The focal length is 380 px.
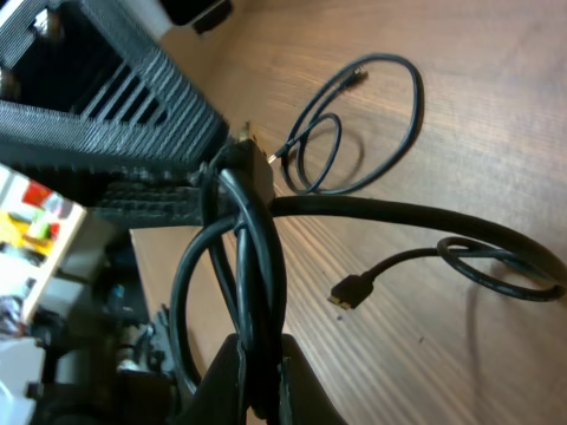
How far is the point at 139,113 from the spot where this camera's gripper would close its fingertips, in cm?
6.7

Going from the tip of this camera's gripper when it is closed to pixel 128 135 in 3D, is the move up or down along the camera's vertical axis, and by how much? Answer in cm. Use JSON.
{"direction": "up", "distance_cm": 5.4}

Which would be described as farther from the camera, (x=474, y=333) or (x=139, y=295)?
(x=139, y=295)

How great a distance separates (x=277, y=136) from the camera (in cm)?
49.9

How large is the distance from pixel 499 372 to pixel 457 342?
1.08 inches

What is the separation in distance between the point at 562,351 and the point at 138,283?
209.9cm

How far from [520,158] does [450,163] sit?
4.7 centimetres

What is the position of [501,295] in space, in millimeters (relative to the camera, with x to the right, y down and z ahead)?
(131, 50, 237)

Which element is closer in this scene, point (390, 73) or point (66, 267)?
point (390, 73)

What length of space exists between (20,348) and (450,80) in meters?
0.435

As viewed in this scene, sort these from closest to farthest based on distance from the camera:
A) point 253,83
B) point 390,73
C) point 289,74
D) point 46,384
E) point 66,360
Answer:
point 46,384 < point 66,360 < point 390,73 < point 289,74 < point 253,83

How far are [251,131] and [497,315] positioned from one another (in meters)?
0.389

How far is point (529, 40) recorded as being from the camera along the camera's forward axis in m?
0.285

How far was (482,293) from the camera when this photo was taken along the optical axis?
24.5cm

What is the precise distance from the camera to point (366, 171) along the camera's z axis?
14.09 inches

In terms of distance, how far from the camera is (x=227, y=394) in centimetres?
6.3

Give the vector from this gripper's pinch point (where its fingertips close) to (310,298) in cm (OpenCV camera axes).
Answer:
(2.9, 4.3, 25.7)

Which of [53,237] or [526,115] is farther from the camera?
[53,237]

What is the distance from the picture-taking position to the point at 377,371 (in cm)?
27.7

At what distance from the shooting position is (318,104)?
0.457 meters

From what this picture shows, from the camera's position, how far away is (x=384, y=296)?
0.970ft

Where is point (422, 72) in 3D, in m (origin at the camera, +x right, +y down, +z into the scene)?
(0.125, -0.127, 0.352)

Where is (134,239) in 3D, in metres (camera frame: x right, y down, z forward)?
(-0.310, 0.055, 0.778)

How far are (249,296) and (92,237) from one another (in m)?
2.415

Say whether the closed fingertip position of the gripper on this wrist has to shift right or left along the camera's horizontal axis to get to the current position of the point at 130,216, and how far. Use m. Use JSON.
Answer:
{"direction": "left", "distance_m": 0.055}

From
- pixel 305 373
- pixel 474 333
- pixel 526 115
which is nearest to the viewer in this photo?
pixel 305 373

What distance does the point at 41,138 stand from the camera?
0.095 metres
